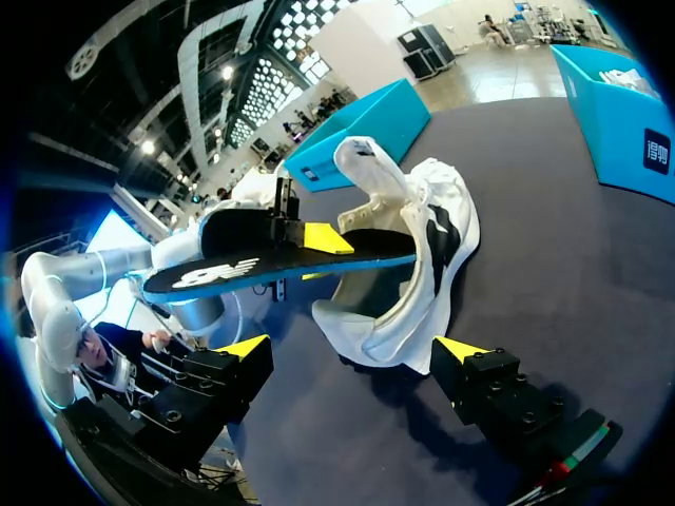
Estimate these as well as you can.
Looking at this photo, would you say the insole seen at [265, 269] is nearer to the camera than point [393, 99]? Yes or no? yes
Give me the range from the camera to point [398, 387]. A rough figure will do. around 20 cm
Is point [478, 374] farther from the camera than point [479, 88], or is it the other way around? point [479, 88]
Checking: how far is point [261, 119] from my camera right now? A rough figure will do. around 599 cm
